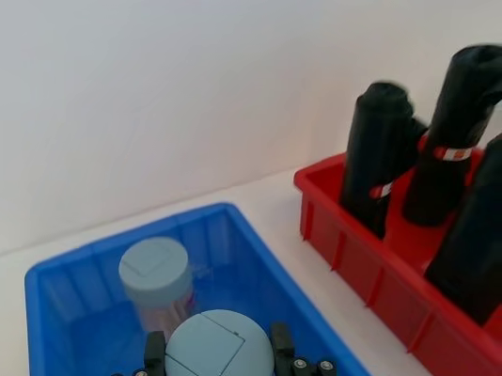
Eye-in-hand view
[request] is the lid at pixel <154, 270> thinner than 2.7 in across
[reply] Yes.
